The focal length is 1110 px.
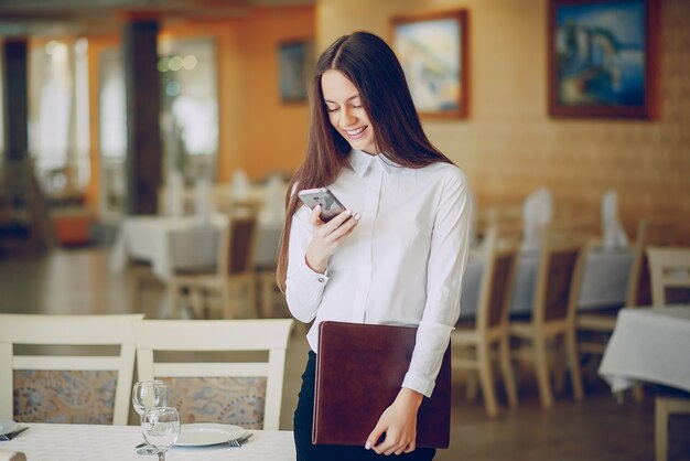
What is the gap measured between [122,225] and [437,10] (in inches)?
137

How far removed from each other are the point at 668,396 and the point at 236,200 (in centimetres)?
718

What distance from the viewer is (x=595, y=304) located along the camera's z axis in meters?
6.61

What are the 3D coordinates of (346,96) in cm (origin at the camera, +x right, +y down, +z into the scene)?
(0, -26, 213)

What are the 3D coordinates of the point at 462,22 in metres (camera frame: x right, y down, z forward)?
(1.04, -1.84, 9.83)

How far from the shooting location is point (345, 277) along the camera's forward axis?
217 centimetres

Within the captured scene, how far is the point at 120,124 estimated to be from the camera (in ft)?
58.3

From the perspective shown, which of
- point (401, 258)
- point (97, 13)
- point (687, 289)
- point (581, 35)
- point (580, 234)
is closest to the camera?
point (401, 258)

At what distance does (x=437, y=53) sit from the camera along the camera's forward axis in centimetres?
1018

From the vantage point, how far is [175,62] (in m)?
17.2

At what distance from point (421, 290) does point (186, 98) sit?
15237mm

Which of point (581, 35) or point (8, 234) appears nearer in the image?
point (581, 35)

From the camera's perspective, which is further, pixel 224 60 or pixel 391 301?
pixel 224 60

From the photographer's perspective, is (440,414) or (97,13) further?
(97,13)

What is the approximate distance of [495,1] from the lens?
372 inches

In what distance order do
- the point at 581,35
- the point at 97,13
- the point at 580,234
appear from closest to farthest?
the point at 580,234
the point at 581,35
the point at 97,13

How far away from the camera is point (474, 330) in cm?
601

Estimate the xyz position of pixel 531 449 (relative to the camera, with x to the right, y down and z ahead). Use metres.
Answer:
(0.88, 1.03, 5.23)

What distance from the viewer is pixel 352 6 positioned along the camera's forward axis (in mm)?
11297

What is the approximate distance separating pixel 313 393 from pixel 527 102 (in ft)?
23.9

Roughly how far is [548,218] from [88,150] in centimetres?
1190

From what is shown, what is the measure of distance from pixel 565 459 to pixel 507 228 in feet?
5.00

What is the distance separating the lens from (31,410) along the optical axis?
3.11 metres
